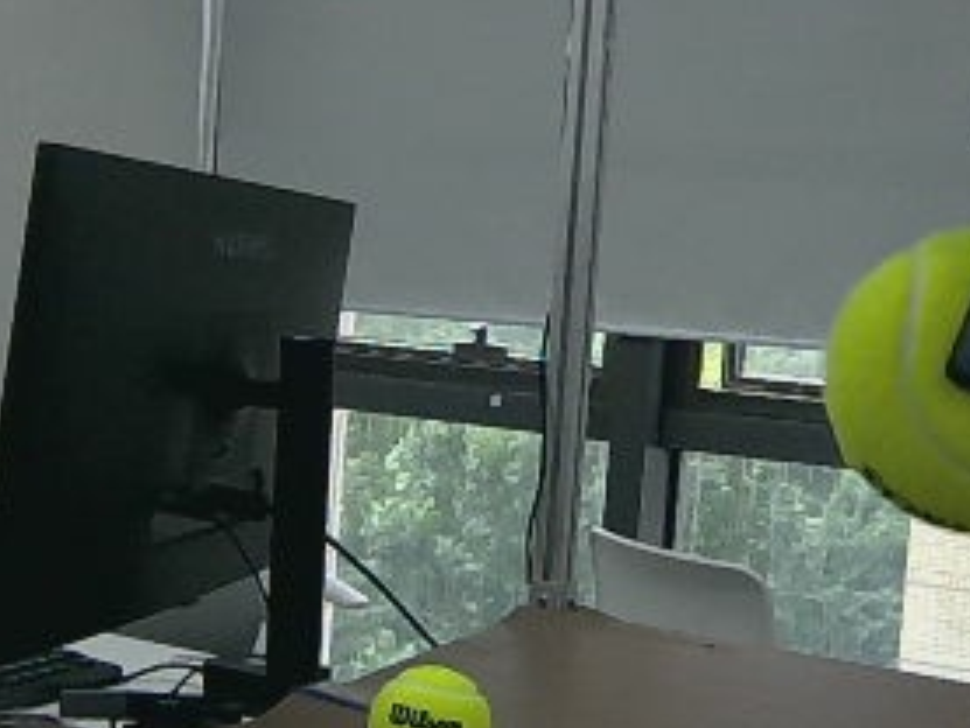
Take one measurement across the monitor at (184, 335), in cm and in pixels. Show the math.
Real size: about 31.4 cm
Opposite edges: (148, 619), (206, 174)
Size in the image = sqrt((206 - 148)^2 + (619 - 174)^2) = 449 px
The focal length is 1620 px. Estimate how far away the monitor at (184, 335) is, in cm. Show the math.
Depth = focal length * real size / size in the image = 1620 * 31.4 / 449 = 113.3 cm
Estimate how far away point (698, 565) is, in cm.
211.6
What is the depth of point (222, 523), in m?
1.216
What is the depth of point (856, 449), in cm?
36.3
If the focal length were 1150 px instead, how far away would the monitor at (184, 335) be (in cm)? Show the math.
Depth = focal length * real size / size in the image = 1150 * 31.4 / 449 = 80.4 cm
